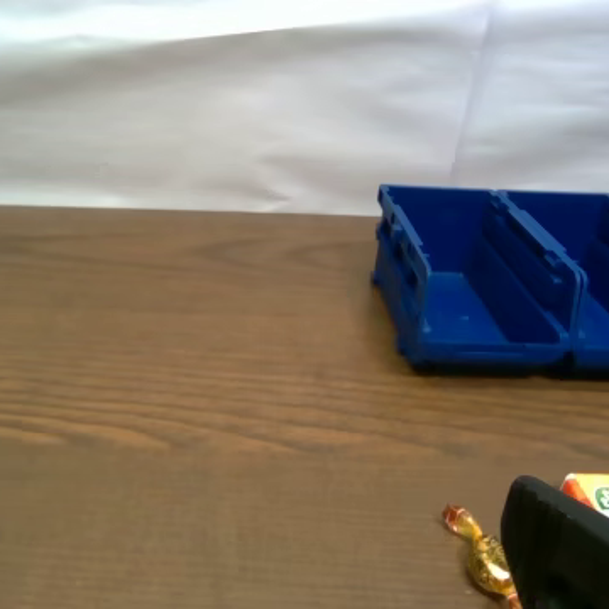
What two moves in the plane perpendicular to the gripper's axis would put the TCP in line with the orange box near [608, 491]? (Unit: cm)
right: 18.5 cm and down: 13.4 cm

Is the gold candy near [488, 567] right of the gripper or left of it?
right

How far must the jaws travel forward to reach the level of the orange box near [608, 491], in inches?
5.8 in

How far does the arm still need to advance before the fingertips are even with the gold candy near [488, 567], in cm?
10.6 cm

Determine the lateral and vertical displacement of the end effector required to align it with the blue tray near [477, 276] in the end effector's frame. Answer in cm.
right: 18.9 cm and down: 11.0 cm

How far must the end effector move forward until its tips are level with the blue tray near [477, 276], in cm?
36.7 cm

